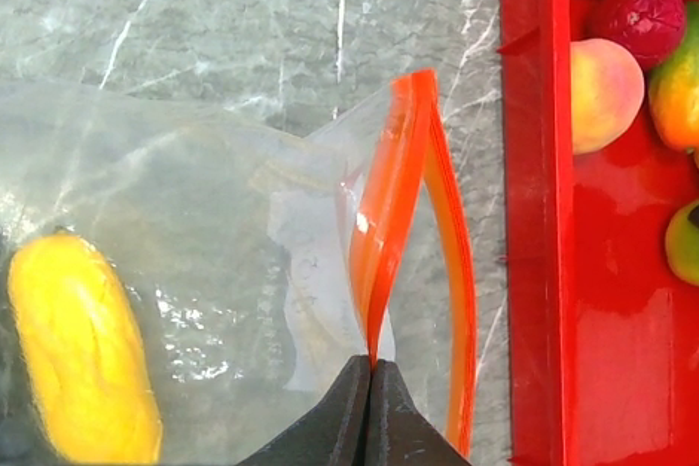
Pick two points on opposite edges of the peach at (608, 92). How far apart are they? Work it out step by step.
Physical size ≈ 6.6 cm
Edge pixels: (608, 40), (608, 145)
Size in the image = 145 - 40 = 105 px
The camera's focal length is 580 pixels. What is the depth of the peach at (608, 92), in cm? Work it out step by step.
Depth = focal length · physical size / size in the image = 580 · 6.6 / 105 = 36.5 cm
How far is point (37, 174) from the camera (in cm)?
29.4
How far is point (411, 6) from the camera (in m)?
0.384
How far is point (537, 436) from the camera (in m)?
0.394
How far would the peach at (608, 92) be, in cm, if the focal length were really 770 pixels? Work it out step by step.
Depth = focal length · physical size / size in the image = 770 · 6.6 / 105 = 48.4 cm
